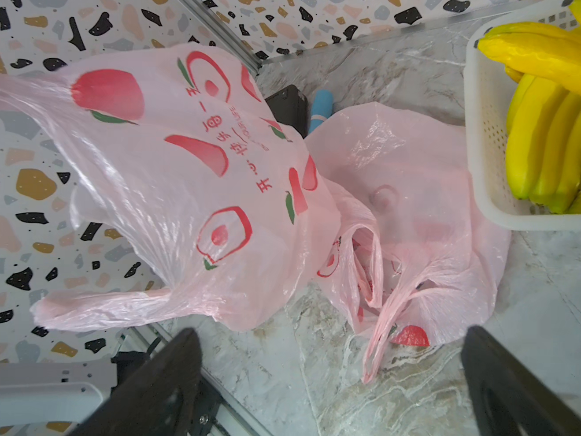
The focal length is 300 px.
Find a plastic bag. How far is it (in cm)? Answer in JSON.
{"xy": [411, 272], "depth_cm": 39.5}
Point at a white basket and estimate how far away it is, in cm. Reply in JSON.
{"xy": [487, 106], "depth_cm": 37.1}
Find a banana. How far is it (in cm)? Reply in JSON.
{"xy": [534, 116], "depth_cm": 31.3}
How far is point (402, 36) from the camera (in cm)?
62.1
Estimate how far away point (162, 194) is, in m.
0.23
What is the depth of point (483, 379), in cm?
8.4
